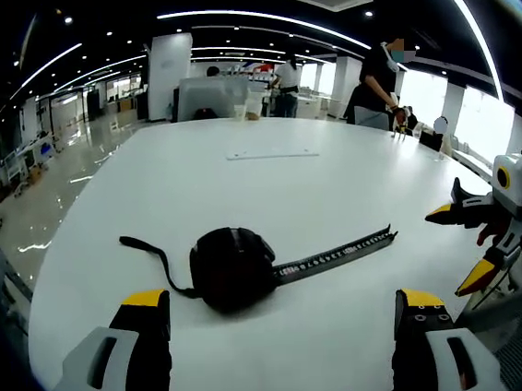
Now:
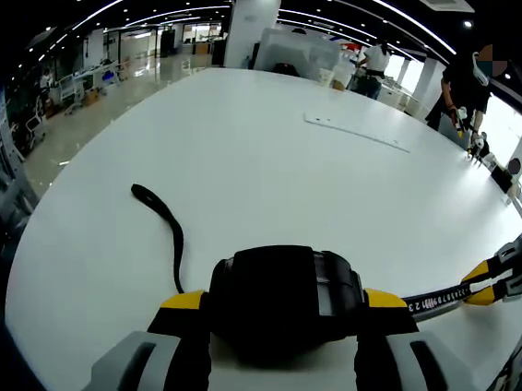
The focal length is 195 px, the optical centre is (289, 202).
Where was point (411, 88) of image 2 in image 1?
[329, 91]
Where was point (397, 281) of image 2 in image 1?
[318, 247]
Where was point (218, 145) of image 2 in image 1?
[168, 196]
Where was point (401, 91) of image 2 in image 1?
[320, 97]
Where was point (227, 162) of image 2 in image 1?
[179, 206]
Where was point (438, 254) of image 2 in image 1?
[354, 221]
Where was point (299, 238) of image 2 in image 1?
hidden
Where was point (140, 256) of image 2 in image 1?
[141, 279]
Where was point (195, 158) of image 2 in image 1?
[155, 209]
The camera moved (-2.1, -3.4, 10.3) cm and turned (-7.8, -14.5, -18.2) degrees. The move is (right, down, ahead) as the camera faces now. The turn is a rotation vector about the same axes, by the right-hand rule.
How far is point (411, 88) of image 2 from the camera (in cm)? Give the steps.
Match in image 1: (329, 91)
Lens distortion: too large to triangulate
Estimated depth ≈ 437.6 cm
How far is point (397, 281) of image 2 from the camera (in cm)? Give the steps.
Match in image 1: (318, 247)
Lens distortion: too large to triangulate
Estimated depth ≈ 17.6 cm
